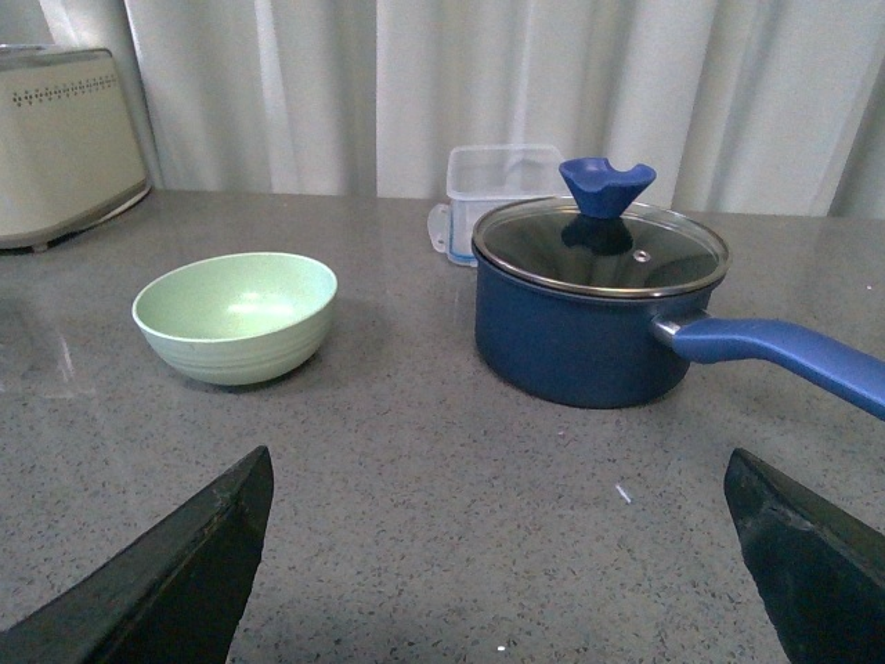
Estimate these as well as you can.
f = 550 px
The green bowl seen at (238,316): left or right of the hand?
(1) left (2) right
(1) left
The long handle seen at (788,353): left or right of the hand?
(1) left (2) right
(2) right
fingertips to the green bowl seen at (238,316), forward component along the tool axis only?
(1) 16.7 cm (2) 9.1 cm (3) 56.9 cm (4) 30.9 cm
(4) 30.9 cm
